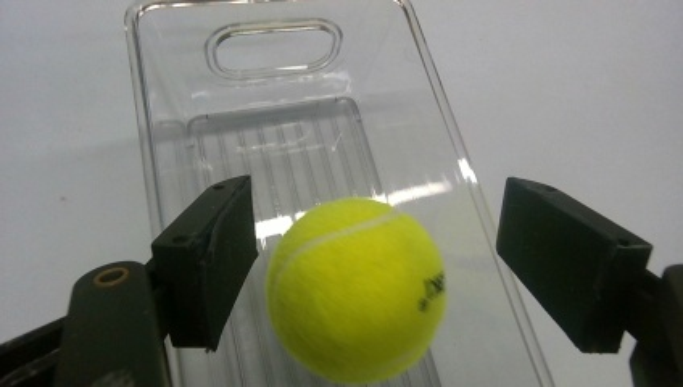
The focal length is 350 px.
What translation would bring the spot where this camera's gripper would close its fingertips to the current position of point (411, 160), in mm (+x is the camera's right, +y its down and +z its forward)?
(31, -21, 94)

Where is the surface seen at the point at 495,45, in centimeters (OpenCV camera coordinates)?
(10.7, -10.3, 24.2)

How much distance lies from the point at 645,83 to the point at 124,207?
0.355 m

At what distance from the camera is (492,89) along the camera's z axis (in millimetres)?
231

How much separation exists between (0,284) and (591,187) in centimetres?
32.2

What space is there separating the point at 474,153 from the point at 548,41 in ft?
0.386

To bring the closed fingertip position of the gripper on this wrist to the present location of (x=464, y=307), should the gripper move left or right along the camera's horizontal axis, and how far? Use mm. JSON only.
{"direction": "right", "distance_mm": 55}

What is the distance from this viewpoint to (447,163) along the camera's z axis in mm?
209

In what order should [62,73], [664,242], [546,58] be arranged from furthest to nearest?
[546,58], [664,242], [62,73]

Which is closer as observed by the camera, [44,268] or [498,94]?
[44,268]

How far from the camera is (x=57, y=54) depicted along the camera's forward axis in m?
0.190

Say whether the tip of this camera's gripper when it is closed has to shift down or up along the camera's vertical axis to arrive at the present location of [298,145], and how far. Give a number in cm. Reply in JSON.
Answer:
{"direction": "up", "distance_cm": 2.9}

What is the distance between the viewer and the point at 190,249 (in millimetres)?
64

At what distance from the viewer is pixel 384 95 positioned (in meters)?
0.215

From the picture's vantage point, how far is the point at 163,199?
175mm

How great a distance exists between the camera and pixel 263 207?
0.600 ft

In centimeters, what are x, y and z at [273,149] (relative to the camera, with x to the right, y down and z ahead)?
(-3.8, -2.4, 19.2)

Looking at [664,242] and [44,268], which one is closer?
[44,268]

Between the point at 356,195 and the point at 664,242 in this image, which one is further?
the point at 664,242

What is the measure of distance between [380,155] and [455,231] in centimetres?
6.0

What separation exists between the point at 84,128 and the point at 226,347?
0.134 m

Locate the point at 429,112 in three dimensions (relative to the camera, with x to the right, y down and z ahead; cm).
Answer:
(5.4, -5.1, 21.7)

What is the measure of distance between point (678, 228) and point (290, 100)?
0.847 ft

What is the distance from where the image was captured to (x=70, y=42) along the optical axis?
7.60 inches

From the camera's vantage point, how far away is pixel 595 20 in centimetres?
26.7

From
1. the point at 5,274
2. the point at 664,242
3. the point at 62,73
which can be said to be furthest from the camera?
the point at 664,242

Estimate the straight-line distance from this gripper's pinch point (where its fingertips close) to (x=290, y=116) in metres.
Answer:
0.105
